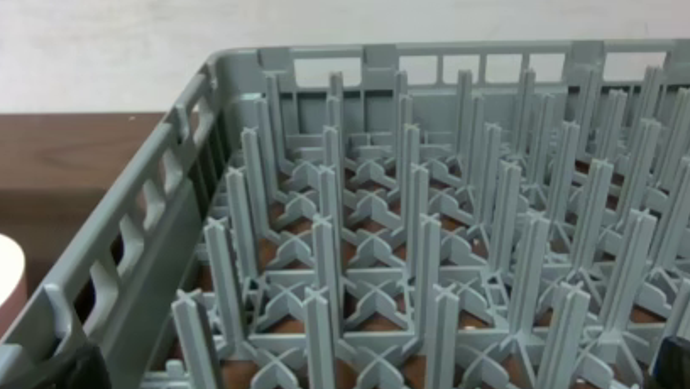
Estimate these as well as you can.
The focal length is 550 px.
Find the depth of pixel (562, 362).
242 millimetres

What margin of depth does pixel (616, 144) have over pixel (585, 352)?
190 millimetres

How far off is pixel (616, 144) from pixel (222, 366)?
376 millimetres

Which is at less depth: pixel (222, 366) or pixel (197, 322)?
pixel (197, 322)

Pixel (315, 378) vs pixel (347, 66): is the first one nearer the camera?
yes

What distance is there between pixel (562, 362) and pixel (197, 322)?
160 millimetres

